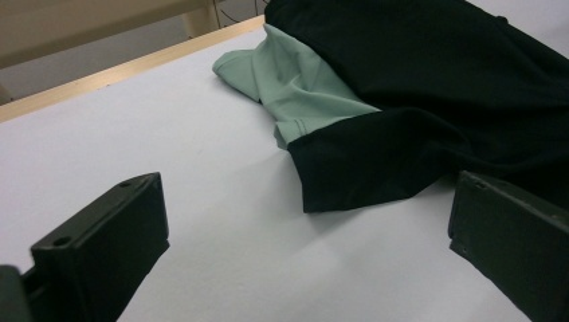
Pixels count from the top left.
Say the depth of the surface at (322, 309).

15.3cm.

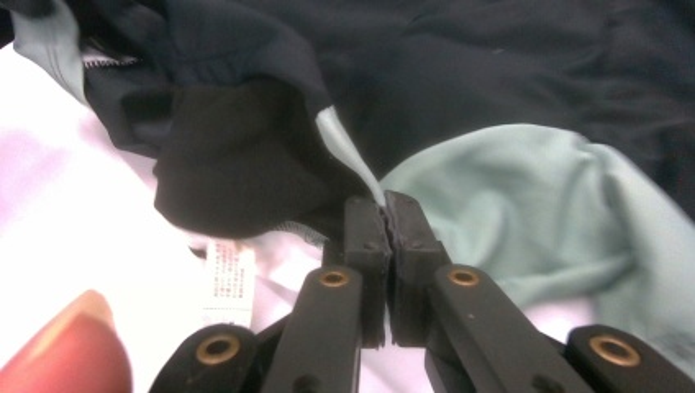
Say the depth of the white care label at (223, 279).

15.9cm.

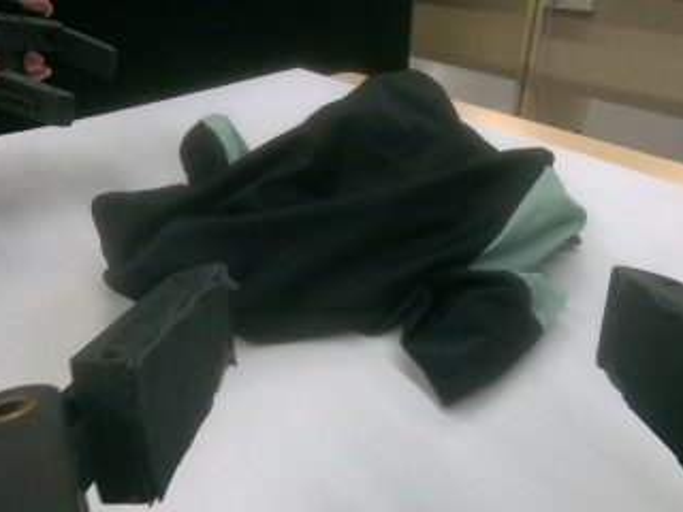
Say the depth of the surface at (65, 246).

33.3cm.

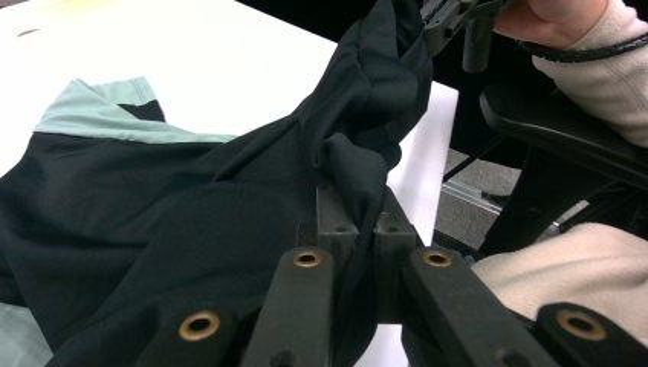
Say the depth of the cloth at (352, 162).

10.2cm.

